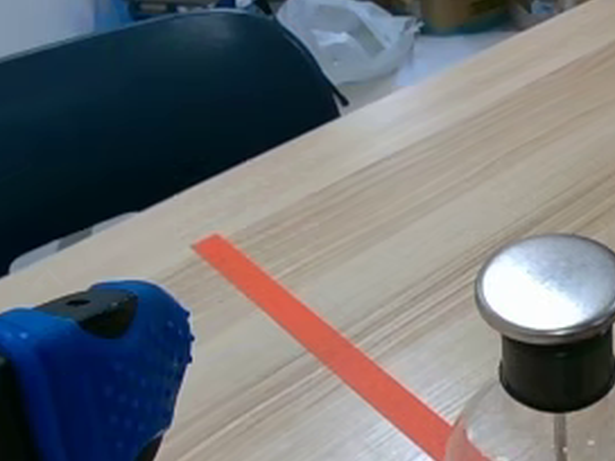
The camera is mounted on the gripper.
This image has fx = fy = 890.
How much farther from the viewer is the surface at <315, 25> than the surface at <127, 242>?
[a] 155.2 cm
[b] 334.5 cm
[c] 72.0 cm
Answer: a
